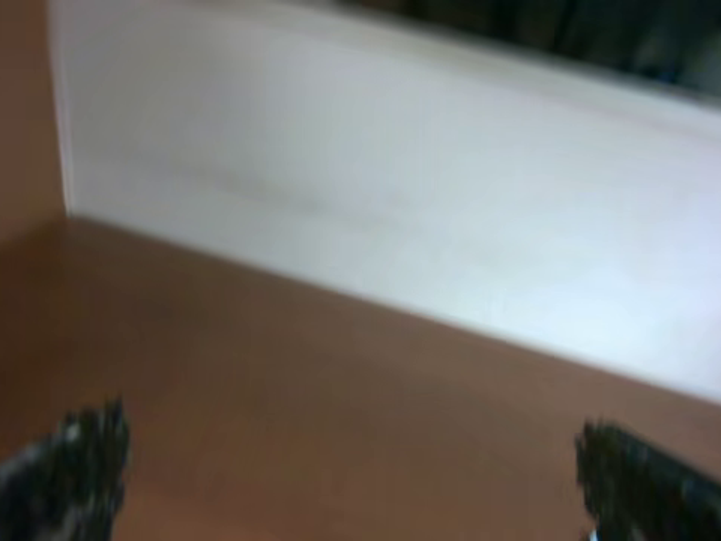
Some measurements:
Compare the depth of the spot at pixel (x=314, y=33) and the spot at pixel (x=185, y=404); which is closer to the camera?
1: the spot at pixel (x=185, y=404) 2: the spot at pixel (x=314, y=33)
1
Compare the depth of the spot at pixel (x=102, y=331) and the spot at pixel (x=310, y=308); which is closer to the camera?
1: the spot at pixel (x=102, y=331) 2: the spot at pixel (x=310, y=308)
1
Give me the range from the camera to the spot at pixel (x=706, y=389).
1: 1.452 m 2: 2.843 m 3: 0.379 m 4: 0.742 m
4
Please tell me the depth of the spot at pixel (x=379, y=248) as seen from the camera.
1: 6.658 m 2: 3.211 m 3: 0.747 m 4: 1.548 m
3
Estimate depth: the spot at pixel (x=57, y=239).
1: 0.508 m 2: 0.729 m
2
